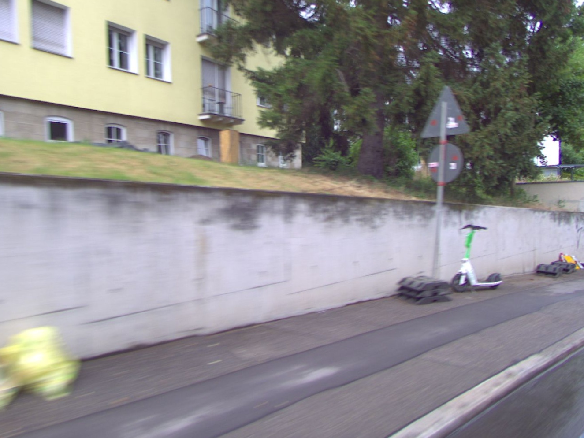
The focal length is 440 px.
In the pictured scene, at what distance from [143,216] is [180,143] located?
12.4 meters

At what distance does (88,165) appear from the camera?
5399 mm

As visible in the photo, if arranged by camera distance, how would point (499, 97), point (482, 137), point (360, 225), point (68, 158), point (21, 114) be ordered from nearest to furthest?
1. point (68, 158)
2. point (360, 225)
3. point (482, 137)
4. point (499, 97)
5. point (21, 114)

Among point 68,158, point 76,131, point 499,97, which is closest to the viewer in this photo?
point 68,158

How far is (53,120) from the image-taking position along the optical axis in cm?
1167

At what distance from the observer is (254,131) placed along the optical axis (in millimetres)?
19521

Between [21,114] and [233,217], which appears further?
[21,114]

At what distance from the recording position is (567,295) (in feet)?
26.8

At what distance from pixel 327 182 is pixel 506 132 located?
147 inches

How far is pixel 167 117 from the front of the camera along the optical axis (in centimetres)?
1506

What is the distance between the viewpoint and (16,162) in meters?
4.74

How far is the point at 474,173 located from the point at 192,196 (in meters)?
7.25

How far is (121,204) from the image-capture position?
3.81 m

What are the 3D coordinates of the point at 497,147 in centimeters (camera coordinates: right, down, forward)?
(477, -162, 1073)

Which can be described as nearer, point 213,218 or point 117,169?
point 213,218

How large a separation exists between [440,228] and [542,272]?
5.12 metres

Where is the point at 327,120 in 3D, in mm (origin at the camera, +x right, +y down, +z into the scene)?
(1242, -3415, 15886)

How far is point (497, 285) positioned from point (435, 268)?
1.51 metres

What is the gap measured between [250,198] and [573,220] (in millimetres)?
11433

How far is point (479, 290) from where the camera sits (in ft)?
26.3

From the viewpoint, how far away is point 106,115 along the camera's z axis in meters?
13.0

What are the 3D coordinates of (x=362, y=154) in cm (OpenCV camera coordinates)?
(210, -187, 1333)

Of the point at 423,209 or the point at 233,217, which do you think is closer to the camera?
the point at 233,217
